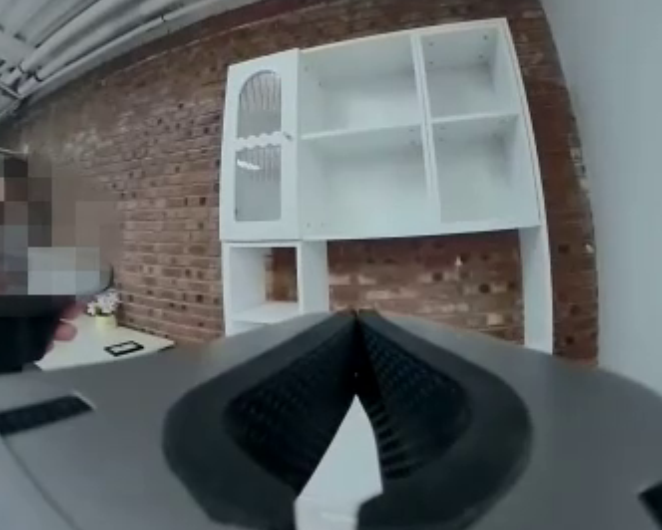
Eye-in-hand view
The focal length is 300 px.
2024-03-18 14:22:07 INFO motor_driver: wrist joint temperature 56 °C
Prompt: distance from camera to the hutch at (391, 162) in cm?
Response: 100.4

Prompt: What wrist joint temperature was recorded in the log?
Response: 56 °C

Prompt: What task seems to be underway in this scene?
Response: A gripper seems to be handling a white item in front of a shelving unit, but the exact task isn't clear.

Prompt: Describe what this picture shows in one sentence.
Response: A gripper with black ribbed fingers is in the foreground, facing a white shelving unit against a red brick wall, with a blurred-out person and a white table with flowers at the left.

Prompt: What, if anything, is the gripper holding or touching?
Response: It seems to be holding a white, pointed item between its black fingers, though it's unclear what the item is.

